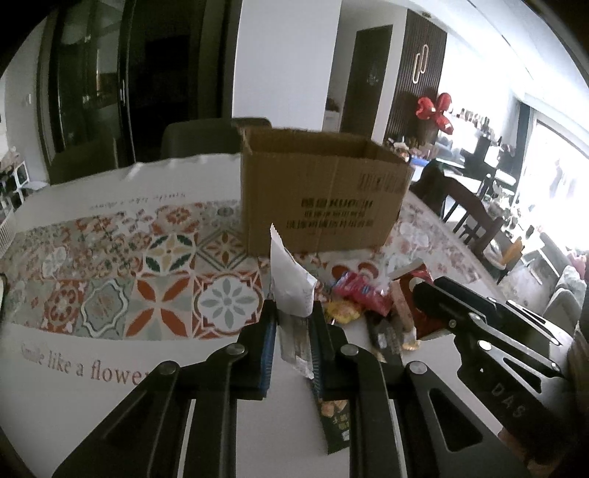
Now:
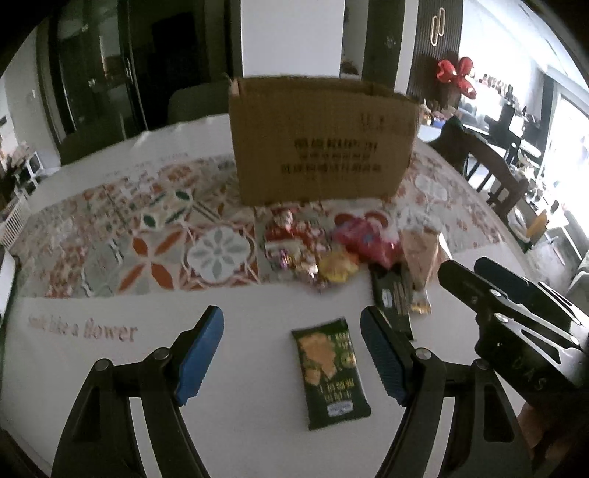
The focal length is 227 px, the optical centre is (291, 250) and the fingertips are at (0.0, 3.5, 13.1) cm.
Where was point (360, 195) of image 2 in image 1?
[353, 247]
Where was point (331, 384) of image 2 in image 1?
[343, 414]
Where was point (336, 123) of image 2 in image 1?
[339, 185]
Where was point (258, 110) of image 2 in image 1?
[270, 170]
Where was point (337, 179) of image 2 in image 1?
[334, 234]
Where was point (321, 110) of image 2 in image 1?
[328, 174]
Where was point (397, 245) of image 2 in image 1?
[388, 294]
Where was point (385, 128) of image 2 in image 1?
[381, 188]
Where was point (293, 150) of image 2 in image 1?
[299, 208]
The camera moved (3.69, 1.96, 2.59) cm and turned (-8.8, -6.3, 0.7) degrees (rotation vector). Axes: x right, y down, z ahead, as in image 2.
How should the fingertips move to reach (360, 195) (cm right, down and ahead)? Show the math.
Same point in image 1: (353, 247)
Lens distortion: too large to triangulate
Depth by eye ~ 30.8 cm
Right of the camera ~ 9.9 cm
Down from the camera ~ -7.8 cm
Offset = (right, down, depth) - fingertips = (9.9, -7.8, 30.8) - (0.0, 3.5, 13.1) = (9.9, -11.3, 17.7) cm
Between the fingers? no
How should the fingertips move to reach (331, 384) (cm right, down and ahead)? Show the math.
Same point in image 1: (343, 414)
Lens distortion: too large to triangulate
Depth by eye ~ 15.3 cm
Right of the camera ~ 3.1 cm
Down from the camera ~ 10.5 cm
Offset = (right, down, depth) - fingertips = (3.1, 10.5, 15.3) - (0.0, 3.5, 13.1) = (3.1, 7.0, 2.2) cm
Between the fingers? no
